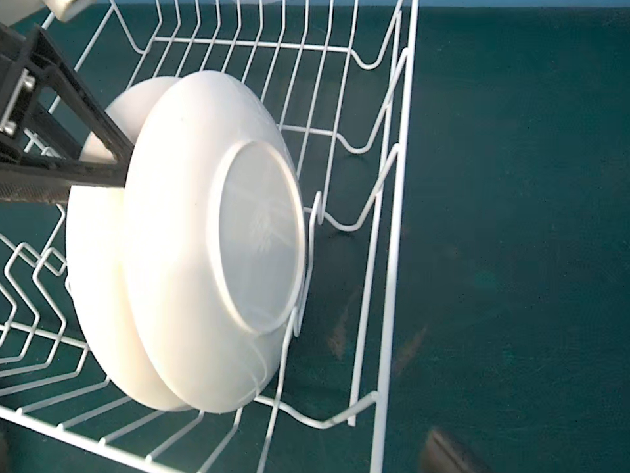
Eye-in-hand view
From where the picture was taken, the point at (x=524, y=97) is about 46.3 centimeters away.
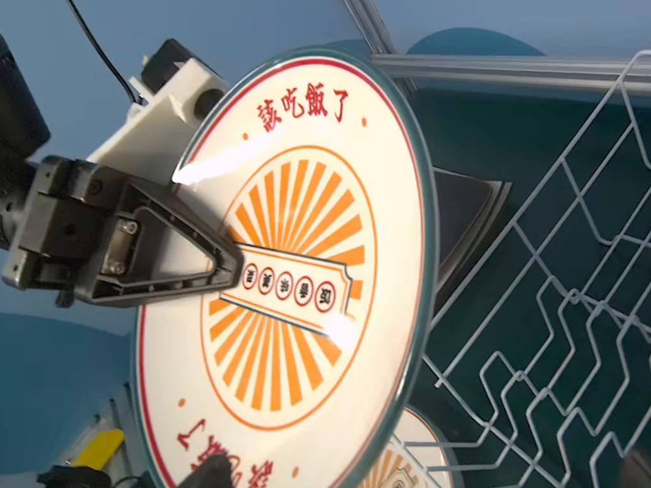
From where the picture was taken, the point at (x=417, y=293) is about 13.6 centimeters away.
